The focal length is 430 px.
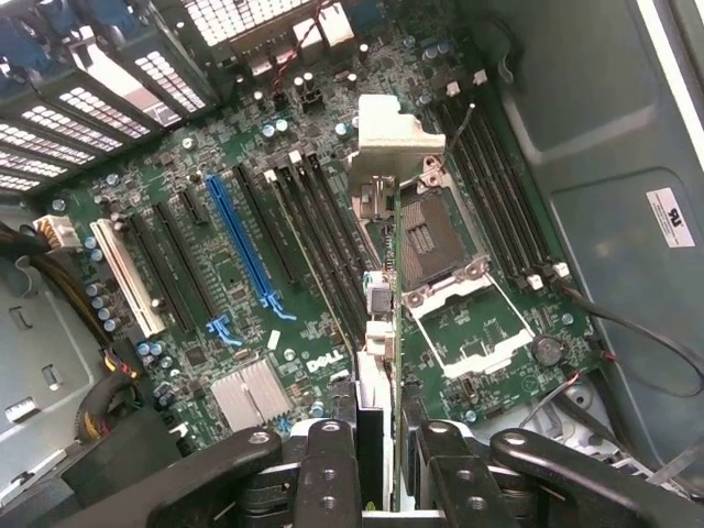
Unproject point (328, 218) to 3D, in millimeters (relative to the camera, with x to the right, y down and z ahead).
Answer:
(-16, -36, 303)

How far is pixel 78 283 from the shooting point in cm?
29.9

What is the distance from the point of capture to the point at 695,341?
0.736ft

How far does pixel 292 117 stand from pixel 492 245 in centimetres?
16.9

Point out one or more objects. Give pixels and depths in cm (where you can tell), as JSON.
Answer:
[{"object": "gpu", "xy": [376, 330]}, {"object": "CPU socket", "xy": [429, 237], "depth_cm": 30.9}]

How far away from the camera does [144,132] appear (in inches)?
11.20

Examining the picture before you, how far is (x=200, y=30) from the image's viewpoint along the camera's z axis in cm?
24.2

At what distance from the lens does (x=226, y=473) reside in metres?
0.091

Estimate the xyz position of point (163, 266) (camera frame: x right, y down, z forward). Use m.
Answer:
(-0.131, -0.002, 0.303)

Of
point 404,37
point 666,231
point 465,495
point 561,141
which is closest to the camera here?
point 465,495

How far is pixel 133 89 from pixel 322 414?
0.239 meters

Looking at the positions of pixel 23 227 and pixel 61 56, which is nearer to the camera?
pixel 61 56

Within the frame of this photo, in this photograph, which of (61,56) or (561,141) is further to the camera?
(561,141)

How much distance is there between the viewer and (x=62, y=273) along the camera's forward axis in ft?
0.936

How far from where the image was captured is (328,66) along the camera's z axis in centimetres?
30.0

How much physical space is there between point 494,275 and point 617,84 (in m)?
0.145

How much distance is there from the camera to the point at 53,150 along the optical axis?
0.252 meters

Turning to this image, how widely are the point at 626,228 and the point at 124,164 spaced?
32.2 centimetres
